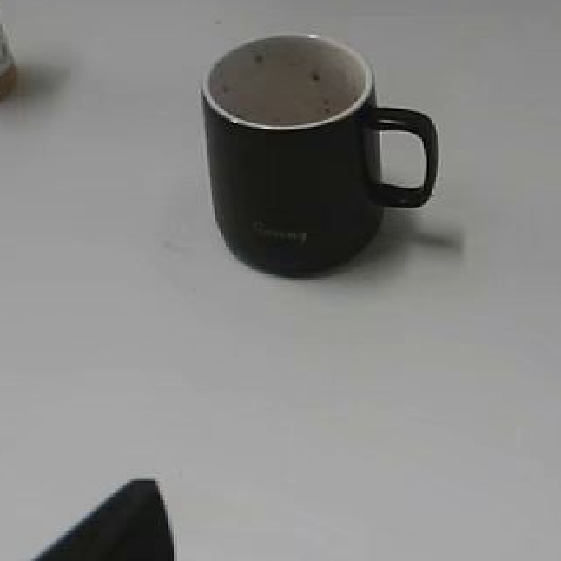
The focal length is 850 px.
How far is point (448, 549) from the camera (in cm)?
34.6
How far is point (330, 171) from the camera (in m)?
0.394
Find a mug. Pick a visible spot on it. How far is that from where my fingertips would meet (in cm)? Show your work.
Where the fingertips would meet: pixel (399, 546), depth ≈ 12.1 cm
Mug: pixel (329, 204), depth ≈ 40.7 cm
Forward = object depth − fingertip depth = 40.7 − 12.1 = 28.6 cm
Right of the fingertips ≈ -3.7 cm
Down from the fingertips ≈ -10.4 cm
Straight-line distance = √(forward² + right² + down²) = √(28.6² + (-3.7)² + (-10.4)²) = 30.7 cm
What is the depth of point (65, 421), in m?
0.380
